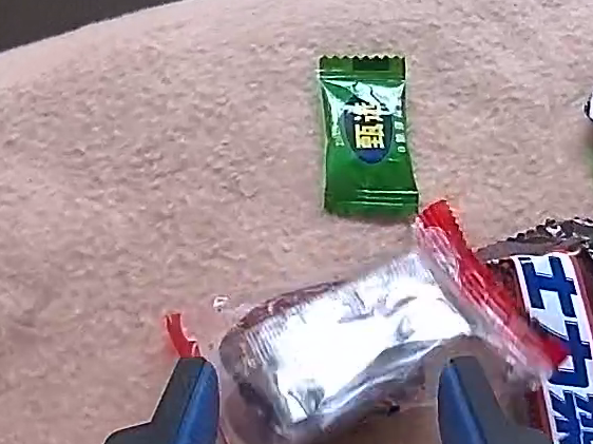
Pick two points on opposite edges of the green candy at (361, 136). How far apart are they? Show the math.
Actual span: about 2.2 cm
Endpoints: (324, 138), (405, 134)
Span in the image = sqrt((405 - 324)^2 + (138 - 134)^2) = 81 px
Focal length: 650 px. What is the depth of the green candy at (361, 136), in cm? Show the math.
Depth = focal length * actual span / span in the image = 650 * 2.2 / 81 = 17.7 cm
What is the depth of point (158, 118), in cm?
17.6
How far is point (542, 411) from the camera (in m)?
0.139
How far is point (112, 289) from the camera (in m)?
0.157
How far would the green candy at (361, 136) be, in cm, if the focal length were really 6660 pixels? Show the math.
Depth = focal length * actual span / span in the image = 6660 * 2.2 / 81 = 180.9 cm
